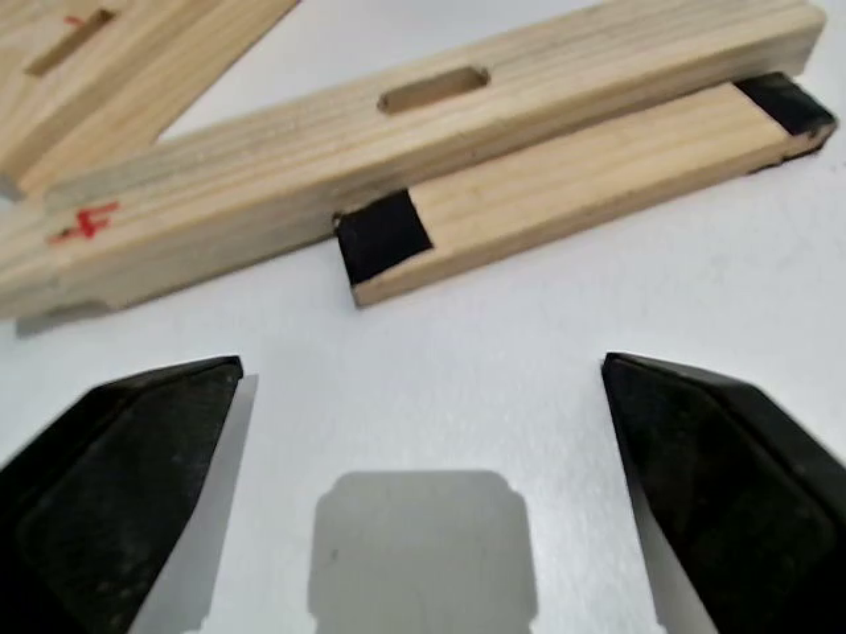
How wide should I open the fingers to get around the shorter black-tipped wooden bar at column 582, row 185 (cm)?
2.9 cm

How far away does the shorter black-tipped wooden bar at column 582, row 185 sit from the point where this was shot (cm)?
11.1 cm

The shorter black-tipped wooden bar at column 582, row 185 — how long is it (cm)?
14.8 cm

